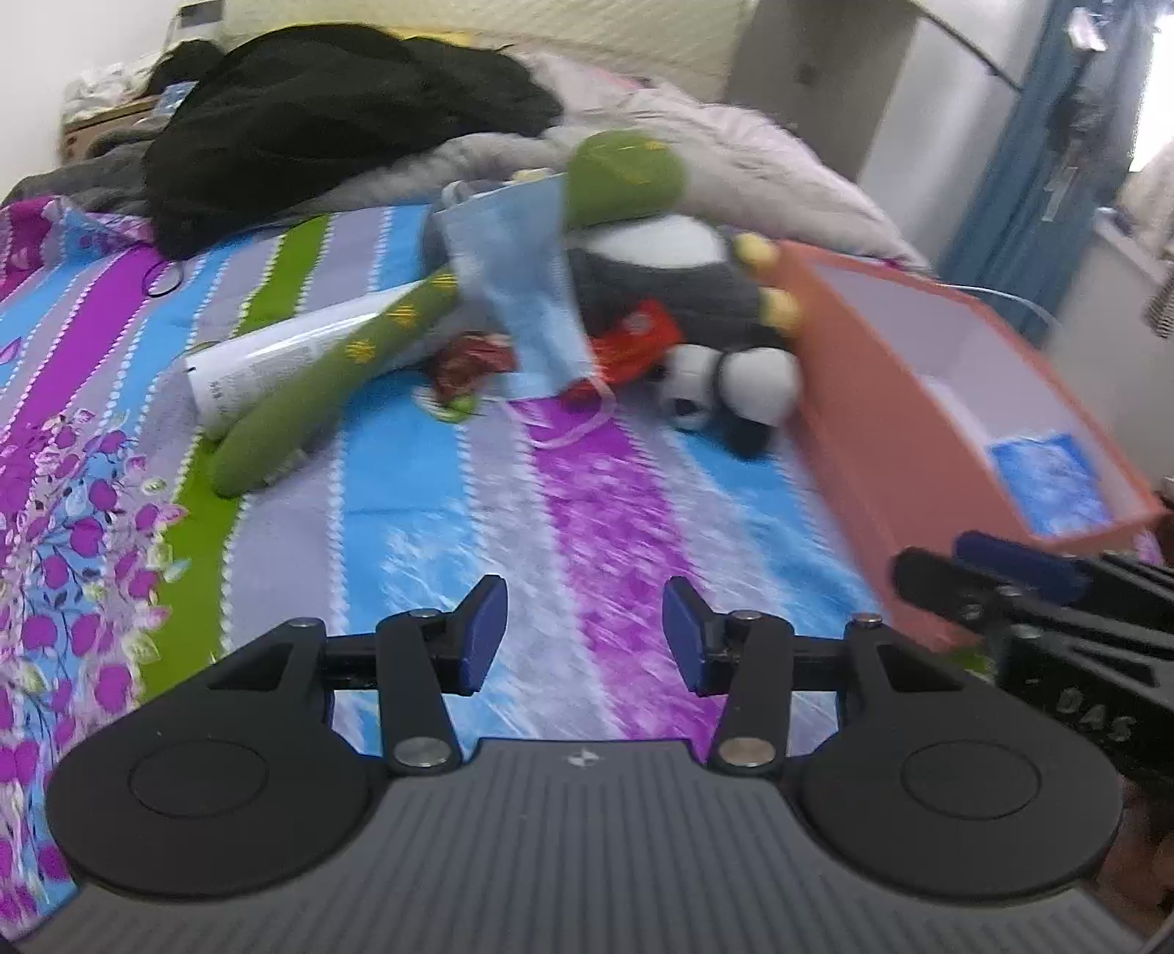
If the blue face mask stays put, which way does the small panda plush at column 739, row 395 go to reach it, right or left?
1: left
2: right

1

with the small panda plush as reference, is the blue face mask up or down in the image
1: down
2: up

2

